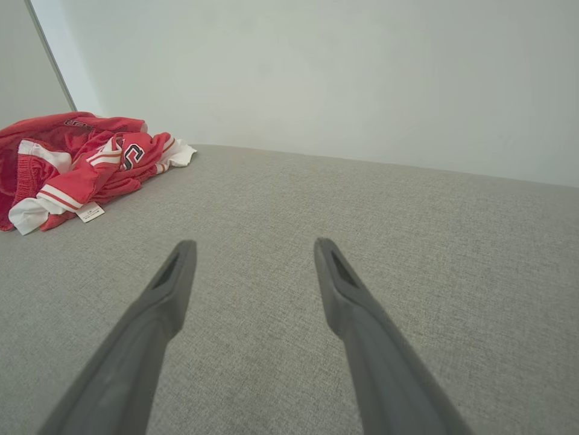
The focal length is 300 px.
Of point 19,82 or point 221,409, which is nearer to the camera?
point 221,409

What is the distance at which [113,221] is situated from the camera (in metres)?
0.330

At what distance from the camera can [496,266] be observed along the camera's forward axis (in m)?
0.208

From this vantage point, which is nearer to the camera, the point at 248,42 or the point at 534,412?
the point at 534,412

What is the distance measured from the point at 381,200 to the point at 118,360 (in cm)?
27.5

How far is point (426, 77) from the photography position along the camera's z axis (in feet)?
1.589

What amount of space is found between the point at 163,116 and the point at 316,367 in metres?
0.865

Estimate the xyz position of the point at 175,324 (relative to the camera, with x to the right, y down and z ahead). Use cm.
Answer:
(-3.3, 3.1, 8.3)

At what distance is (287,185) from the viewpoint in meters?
0.349

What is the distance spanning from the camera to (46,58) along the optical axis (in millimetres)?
852

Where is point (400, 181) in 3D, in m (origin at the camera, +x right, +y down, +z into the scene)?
(0.119, -0.038, 0.332)

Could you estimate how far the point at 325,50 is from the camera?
54.3 cm

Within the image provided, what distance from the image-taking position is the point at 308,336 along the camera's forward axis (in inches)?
7.04

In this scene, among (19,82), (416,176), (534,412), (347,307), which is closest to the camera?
(347,307)

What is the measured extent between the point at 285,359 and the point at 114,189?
1.068ft

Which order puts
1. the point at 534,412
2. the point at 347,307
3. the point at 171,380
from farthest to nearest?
the point at 171,380 > the point at 534,412 > the point at 347,307

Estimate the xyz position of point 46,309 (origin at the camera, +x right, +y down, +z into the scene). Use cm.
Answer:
(-21.1, 8.0, 23.3)

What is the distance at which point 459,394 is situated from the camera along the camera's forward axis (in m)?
0.143

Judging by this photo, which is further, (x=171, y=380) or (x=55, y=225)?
(x=55, y=225)

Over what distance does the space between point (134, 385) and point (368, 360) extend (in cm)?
5.4

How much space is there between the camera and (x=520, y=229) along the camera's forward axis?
240mm

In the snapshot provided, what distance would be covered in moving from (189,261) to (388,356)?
0.218ft

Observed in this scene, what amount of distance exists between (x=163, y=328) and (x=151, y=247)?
223 mm
